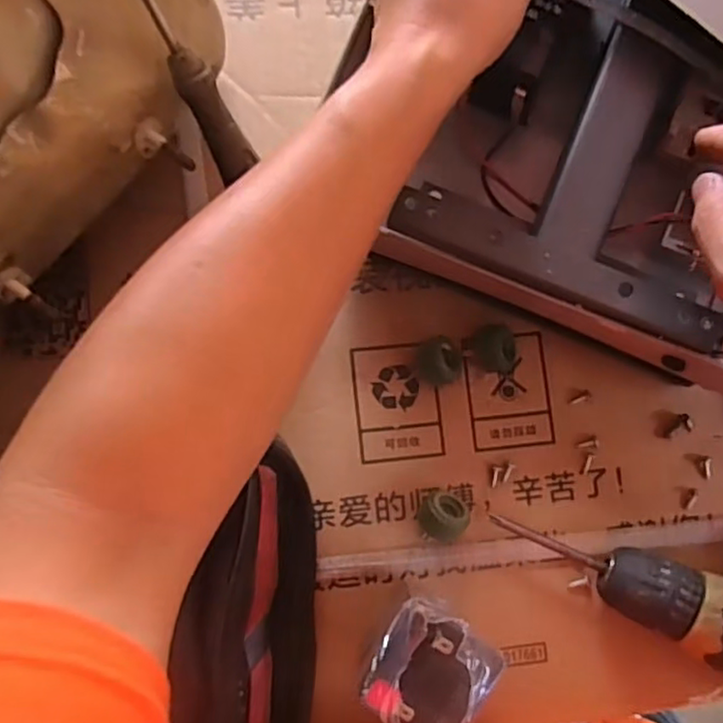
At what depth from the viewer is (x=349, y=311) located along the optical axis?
1.320 ft

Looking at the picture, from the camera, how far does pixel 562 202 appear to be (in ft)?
1.11

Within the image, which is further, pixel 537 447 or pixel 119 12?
pixel 537 447

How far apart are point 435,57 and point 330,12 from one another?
0.19 meters

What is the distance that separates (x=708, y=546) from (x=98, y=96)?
0.40 m

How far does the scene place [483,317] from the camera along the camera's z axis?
1.300 ft

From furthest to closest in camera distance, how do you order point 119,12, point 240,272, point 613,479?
point 613,479, point 119,12, point 240,272

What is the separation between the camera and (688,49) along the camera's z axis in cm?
33.7

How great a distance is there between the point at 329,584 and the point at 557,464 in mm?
151

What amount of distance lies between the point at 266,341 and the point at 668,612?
0.805 feet

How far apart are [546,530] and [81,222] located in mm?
297

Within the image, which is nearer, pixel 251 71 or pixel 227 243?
pixel 227 243

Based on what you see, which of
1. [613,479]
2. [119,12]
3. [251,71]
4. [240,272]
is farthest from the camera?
[251,71]

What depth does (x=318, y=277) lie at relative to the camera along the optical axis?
27.6cm

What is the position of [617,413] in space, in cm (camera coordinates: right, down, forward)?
(15.5, 3.3, 37.6)

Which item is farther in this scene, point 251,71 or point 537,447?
point 251,71

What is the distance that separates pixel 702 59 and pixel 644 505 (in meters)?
0.24

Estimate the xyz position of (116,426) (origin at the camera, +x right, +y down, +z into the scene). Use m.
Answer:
(-0.079, 0.023, 0.226)

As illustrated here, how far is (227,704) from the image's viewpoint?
301 millimetres

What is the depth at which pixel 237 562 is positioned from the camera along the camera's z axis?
0.31 meters

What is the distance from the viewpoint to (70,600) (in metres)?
0.21

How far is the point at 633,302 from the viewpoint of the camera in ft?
1.06

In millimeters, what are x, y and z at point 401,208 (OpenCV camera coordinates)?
(22, -74, 340)
